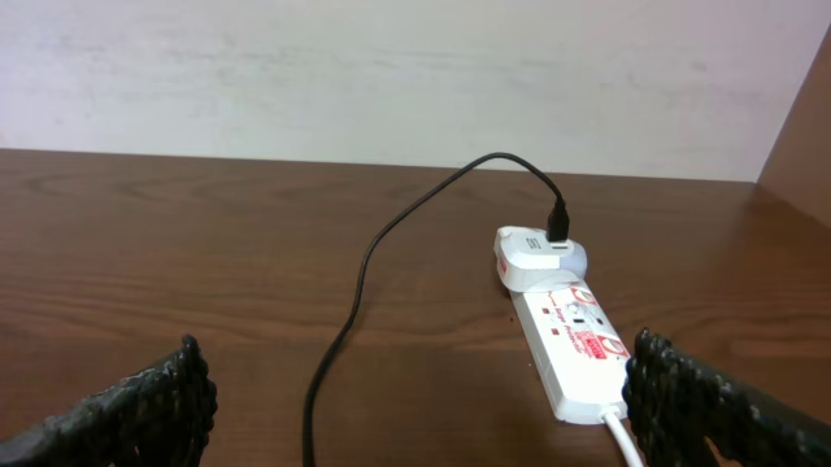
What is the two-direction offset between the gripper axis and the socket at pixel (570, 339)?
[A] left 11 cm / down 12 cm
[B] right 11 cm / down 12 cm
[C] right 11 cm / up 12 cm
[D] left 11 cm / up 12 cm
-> [B] right 11 cm / down 12 cm
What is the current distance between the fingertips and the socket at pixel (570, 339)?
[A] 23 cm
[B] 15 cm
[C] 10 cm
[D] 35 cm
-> [A] 23 cm
